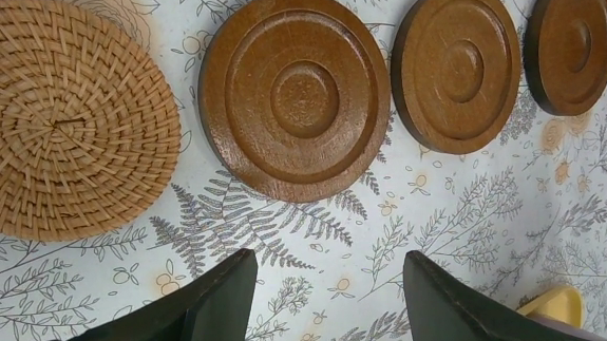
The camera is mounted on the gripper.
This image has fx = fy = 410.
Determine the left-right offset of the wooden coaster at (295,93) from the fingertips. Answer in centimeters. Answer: left 1.9 centimeters
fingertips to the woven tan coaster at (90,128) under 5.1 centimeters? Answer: no
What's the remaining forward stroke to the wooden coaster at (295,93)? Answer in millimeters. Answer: 106 millimeters
